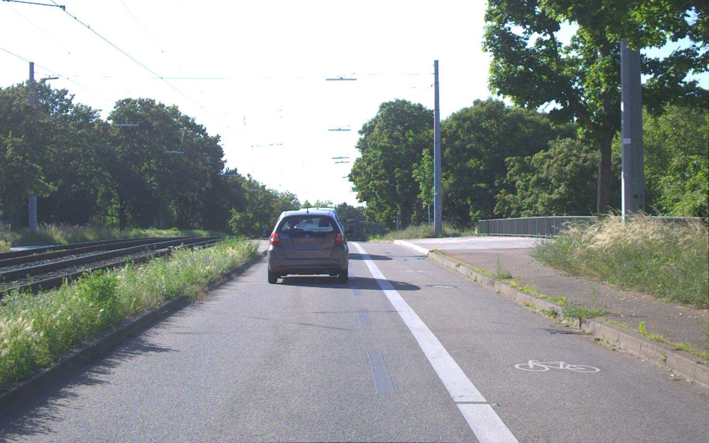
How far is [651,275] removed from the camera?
2115cm

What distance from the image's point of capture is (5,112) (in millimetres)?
70281

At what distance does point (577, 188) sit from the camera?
225 feet

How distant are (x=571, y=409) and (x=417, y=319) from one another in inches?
310

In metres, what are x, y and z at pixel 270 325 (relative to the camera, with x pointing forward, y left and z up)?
(16.34, 1.05, -1.40)

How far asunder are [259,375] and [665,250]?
1307cm

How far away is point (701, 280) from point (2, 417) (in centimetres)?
1161

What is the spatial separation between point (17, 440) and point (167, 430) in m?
1.00

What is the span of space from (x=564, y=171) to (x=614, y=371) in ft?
187

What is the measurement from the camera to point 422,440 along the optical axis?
830cm

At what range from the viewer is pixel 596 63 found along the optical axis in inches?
1252

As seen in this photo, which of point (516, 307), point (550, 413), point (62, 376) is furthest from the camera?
point (516, 307)

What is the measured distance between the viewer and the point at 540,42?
94.9ft

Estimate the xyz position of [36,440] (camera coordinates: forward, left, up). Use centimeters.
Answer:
(837, 209, -147)

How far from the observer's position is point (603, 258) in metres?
24.8

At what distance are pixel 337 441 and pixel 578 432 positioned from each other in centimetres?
171

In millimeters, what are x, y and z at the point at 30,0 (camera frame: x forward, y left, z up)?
(27422, 6977, 4668)

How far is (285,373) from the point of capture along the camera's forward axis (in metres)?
11.6

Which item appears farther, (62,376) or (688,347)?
(688,347)

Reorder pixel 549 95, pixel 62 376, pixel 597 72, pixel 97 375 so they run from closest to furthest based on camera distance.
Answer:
pixel 62 376, pixel 97 375, pixel 549 95, pixel 597 72

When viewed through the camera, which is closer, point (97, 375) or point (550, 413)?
point (550, 413)

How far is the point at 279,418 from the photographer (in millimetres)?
9084

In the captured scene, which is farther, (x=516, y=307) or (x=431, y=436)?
(x=516, y=307)
